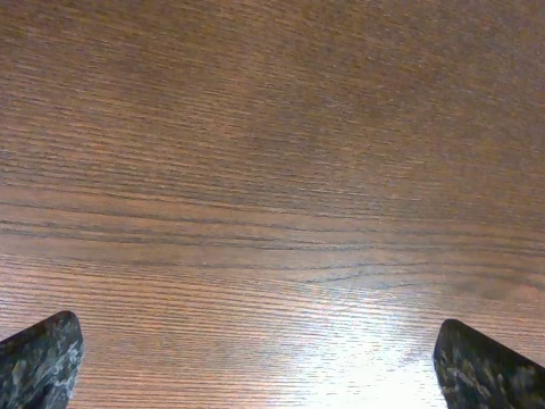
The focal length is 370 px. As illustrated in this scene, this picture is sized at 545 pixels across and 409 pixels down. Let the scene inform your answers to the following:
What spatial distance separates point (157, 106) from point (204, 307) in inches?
3.64

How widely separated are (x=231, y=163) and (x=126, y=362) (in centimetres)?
10.4

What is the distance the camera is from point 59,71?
0.141 m

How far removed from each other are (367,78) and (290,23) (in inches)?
1.69

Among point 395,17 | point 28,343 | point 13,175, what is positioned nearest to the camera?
point 28,343

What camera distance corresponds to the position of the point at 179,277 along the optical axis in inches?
6.57

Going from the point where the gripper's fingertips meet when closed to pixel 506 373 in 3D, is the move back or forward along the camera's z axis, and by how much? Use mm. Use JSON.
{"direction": "back", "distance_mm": 23}

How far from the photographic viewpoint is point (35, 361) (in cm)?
7.4

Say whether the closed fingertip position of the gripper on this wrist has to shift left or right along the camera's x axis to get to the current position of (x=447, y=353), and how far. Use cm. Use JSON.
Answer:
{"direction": "right", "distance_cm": 4.7}

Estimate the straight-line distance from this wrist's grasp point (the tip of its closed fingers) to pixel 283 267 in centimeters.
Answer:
8.3

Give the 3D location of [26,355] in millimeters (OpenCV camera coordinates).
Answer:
(-48, 30, 71)

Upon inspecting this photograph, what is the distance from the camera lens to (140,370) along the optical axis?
171mm

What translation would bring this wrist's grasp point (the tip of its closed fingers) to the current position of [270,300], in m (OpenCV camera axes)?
(0.002, 0.013, 0.084)

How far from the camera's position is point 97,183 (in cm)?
15.1

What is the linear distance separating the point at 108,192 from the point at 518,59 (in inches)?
8.16

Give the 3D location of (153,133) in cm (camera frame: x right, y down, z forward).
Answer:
(-5.0, -3.0, 15.3)

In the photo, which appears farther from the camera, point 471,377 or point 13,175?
point 13,175

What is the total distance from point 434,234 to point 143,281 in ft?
0.481

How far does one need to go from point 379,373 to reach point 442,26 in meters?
0.180

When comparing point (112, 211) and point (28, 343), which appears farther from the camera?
point (112, 211)

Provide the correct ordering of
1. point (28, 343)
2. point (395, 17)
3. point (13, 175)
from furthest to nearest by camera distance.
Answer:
1. point (395, 17)
2. point (13, 175)
3. point (28, 343)

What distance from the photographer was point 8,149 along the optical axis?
14.1 centimetres

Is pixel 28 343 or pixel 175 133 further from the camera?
pixel 175 133

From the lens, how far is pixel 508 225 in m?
0.204

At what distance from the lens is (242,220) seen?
16.9cm

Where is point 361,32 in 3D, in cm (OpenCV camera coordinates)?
(4.0, -7.7, 16.5)

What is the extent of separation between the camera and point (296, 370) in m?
0.191
